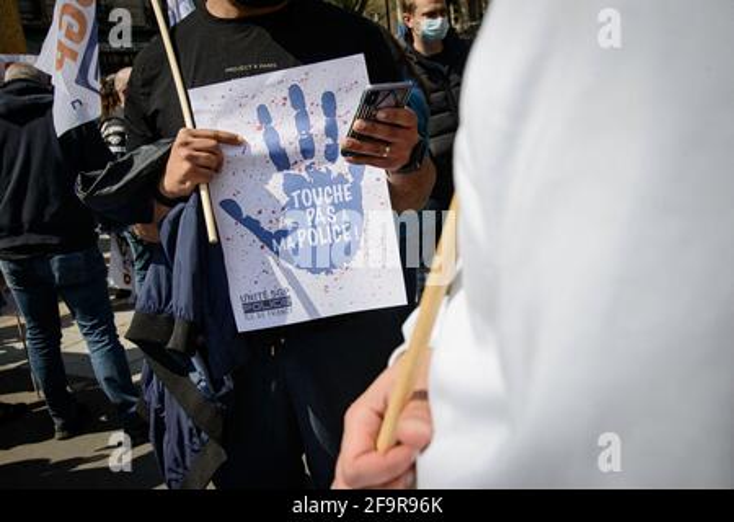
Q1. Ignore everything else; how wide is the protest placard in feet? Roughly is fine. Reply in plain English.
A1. The breadth of the protest placard is about 1 ft.

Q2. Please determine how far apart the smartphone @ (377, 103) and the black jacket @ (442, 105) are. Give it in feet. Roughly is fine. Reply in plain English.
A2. Between the smartphone @ (377, 103) and the black jacket @ (442, 105), the distance is 5 ft.

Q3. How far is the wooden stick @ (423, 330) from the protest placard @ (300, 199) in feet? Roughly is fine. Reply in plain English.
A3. The wooden stick @ (423, 330) and the protest placard @ (300, 199) are 2 ft apart.

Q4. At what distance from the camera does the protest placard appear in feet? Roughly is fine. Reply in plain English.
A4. The protest placard sits 5 ft from the camera.

